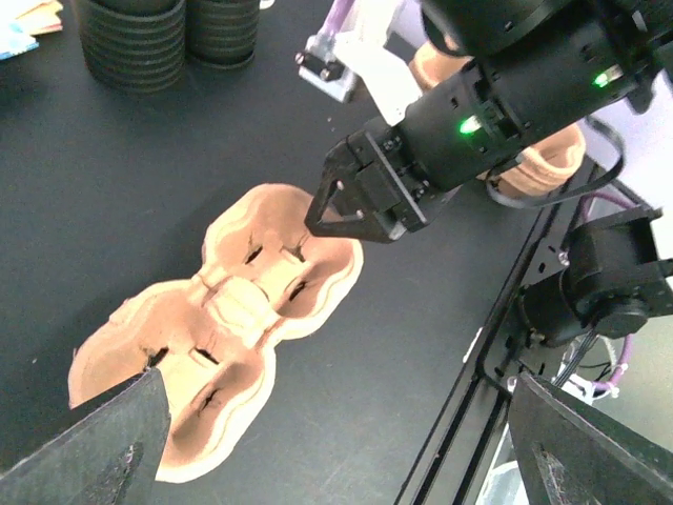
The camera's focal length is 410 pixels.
am i right that the spot at (x=493, y=227) is further from camera than the spot at (x=359, y=318)
(yes/no)
Yes
am i right that the spot at (x=544, y=325) is further from camera than the spot at (x=66, y=329)
(yes/no)
Yes
Estimate depth: the spot at (x=443, y=471). Report lengths in m.
Around 0.334m
How far apart are the spot at (x=359, y=318) and the spot at (x=566, y=332) in real space, point to point? Report lengths in m.
Around 0.196m
